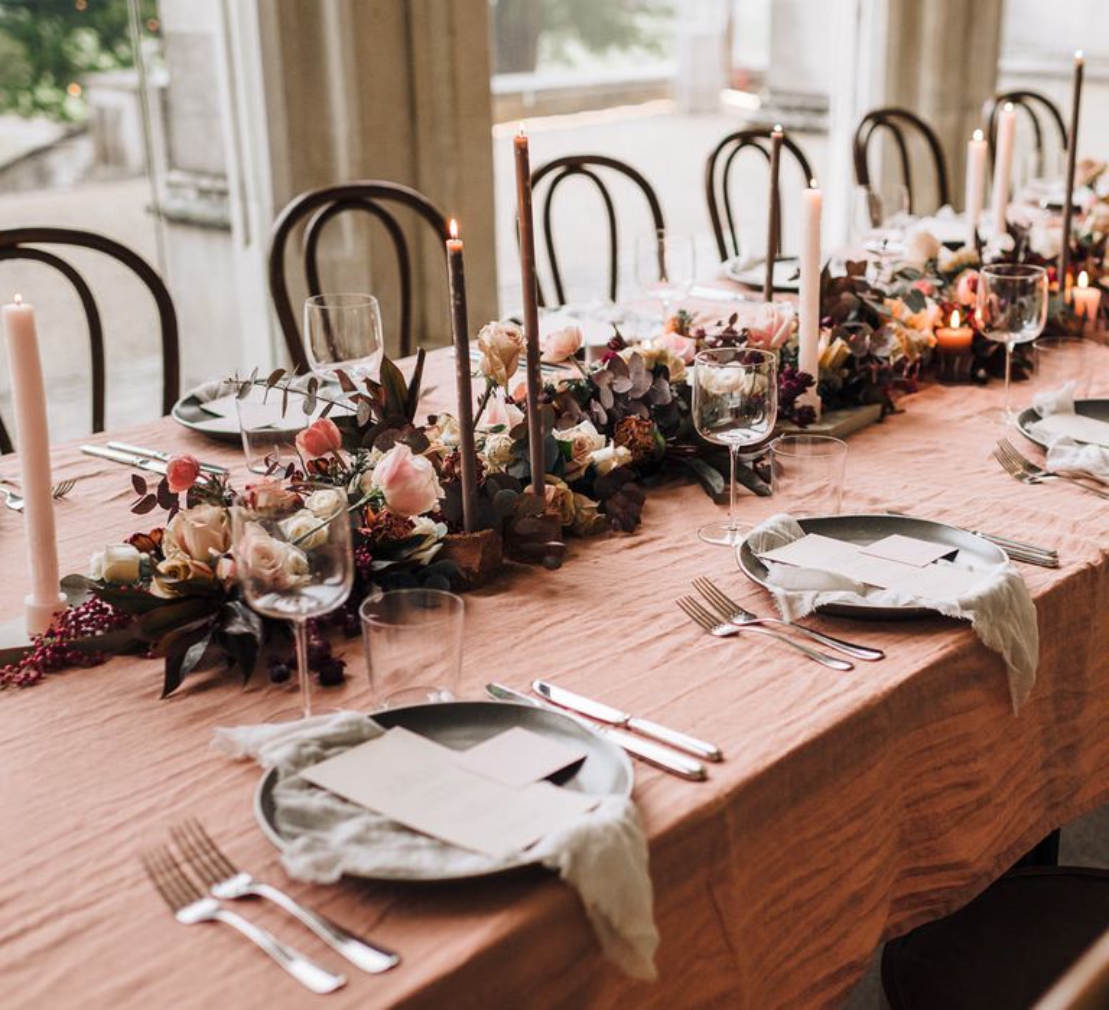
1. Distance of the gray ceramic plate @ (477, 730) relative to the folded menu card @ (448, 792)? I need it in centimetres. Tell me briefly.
Close to 10 centimeters.
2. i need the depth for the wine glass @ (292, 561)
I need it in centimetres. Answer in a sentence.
That's 165 centimeters.
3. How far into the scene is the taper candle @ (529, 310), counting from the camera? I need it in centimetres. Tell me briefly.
Roughly 195 centimeters.
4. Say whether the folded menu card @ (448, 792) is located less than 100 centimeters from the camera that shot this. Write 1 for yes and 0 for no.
0
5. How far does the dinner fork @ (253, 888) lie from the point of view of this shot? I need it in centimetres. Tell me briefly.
Roughly 150 centimeters.
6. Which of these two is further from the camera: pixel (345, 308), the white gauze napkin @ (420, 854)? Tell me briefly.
Looks like pixel (345, 308).
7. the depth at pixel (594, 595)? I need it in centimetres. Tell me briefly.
Estimated at 200 centimeters.
